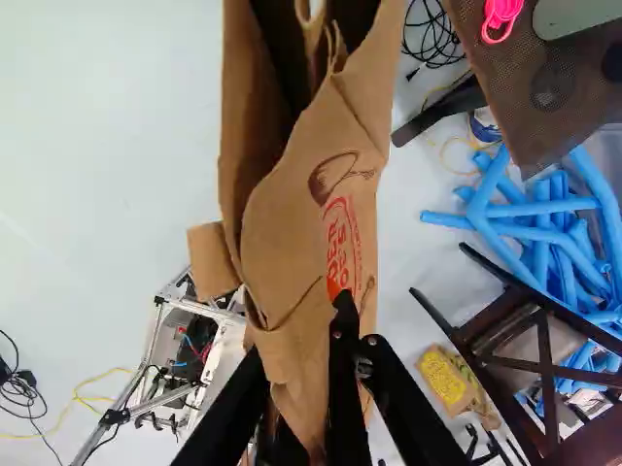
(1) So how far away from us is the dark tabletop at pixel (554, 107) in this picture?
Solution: The depth is 41.6 centimetres.
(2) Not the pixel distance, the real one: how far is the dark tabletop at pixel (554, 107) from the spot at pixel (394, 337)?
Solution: They're about 132.6 centimetres apart.
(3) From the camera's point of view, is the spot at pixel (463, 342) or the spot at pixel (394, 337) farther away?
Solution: The spot at pixel (394, 337), I'd say.
